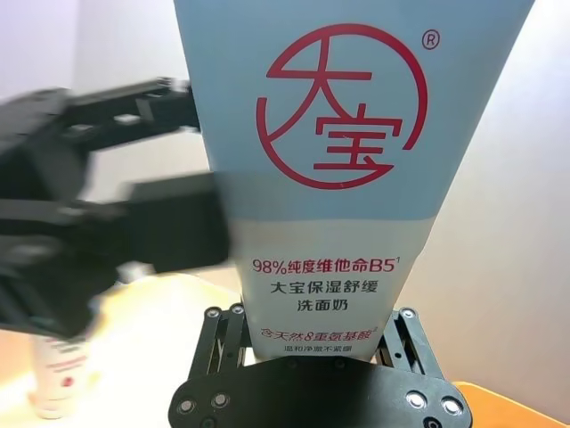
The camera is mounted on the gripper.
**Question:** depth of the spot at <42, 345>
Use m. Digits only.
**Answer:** 0.341

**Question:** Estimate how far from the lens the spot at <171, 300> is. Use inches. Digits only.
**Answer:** 22.2

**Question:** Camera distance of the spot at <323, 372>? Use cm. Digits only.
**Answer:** 11.9

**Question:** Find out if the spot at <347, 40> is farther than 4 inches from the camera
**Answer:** no

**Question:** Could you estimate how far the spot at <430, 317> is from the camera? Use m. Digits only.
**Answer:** 0.407

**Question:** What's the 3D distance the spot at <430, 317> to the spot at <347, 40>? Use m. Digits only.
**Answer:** 0.403

